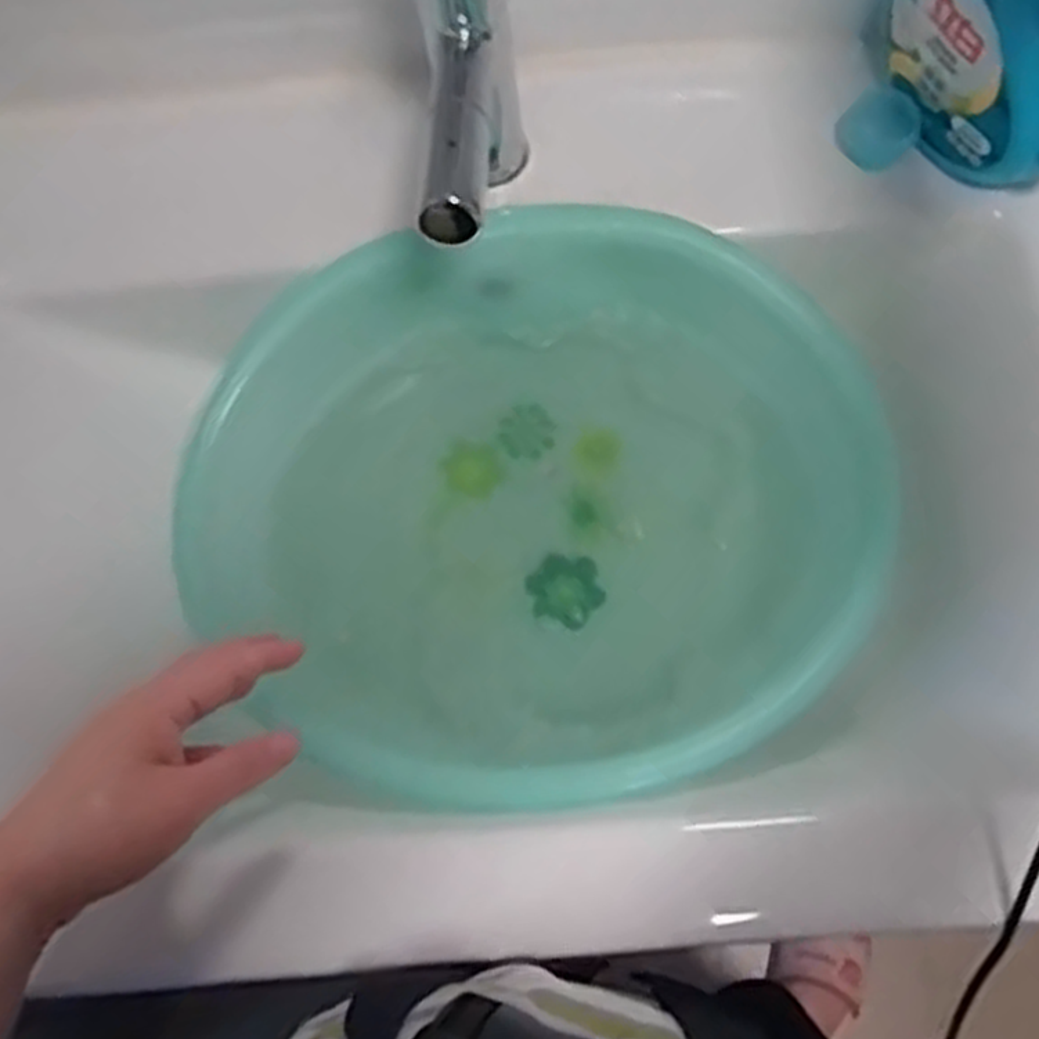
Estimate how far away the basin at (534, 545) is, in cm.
64.2
